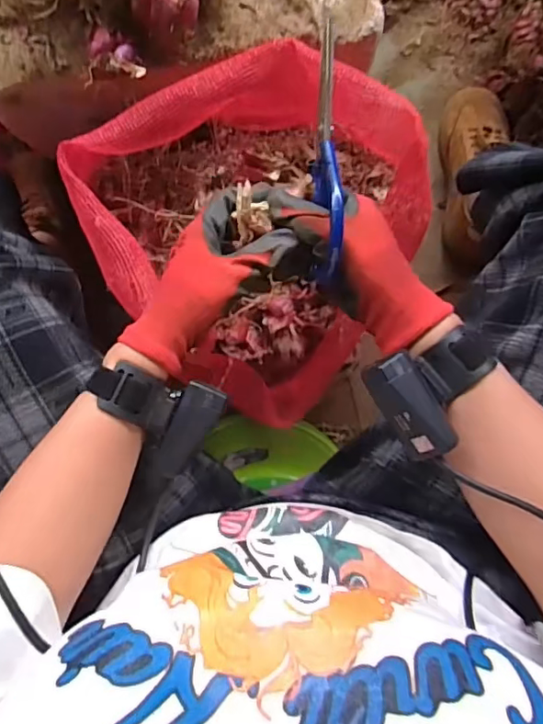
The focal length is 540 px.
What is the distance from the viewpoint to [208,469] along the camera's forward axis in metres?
0.501

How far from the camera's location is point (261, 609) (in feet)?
0.832

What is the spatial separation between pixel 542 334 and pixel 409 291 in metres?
0.105

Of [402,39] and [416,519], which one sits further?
[402,39]

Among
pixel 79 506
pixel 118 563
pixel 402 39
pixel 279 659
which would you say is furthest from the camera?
pixel 402 39

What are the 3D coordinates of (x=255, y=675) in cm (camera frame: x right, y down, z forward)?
(-0.8, 12.5, 23.7)

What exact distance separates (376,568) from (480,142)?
2.088 ft

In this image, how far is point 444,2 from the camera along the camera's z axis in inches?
32.57

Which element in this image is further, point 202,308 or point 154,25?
point 154,25

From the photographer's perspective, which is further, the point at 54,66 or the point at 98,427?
the point at 54,66

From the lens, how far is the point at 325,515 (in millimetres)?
393

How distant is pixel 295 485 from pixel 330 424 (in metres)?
0.261

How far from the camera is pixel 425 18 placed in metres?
0.822

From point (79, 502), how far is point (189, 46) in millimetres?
445

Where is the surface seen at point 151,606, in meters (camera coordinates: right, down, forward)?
(-0.057, 0.111, 0.261)

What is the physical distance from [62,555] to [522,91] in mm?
854

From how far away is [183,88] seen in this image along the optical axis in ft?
1.587

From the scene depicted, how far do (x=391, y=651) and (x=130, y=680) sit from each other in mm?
107

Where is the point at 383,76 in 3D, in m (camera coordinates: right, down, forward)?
(0.177, -0.460, 0.839)

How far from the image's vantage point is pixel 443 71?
832 millimetres

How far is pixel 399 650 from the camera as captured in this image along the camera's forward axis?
242 millimetres

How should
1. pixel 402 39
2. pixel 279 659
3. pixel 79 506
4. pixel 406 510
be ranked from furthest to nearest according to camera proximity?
pixel 402 39
pixel 406 510
pixel 79 506
pixel 279 659

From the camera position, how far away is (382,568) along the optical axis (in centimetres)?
35.8
